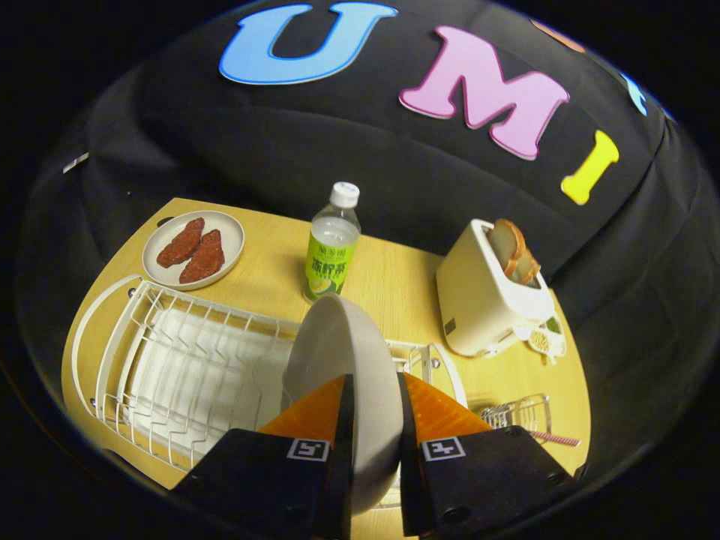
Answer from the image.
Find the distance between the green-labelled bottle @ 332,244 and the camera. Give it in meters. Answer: 0.265 metres
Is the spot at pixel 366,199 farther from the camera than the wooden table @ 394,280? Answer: yes
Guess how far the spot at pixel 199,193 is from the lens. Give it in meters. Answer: 0.488 metres
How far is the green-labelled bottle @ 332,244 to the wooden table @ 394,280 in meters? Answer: 0.204 metres
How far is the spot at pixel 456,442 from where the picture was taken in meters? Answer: 0.058 metres
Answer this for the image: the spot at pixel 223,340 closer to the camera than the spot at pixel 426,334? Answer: yes
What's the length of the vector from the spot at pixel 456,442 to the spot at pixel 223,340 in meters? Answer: 0.292 metres
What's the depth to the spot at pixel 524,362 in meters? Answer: 0.359 metres
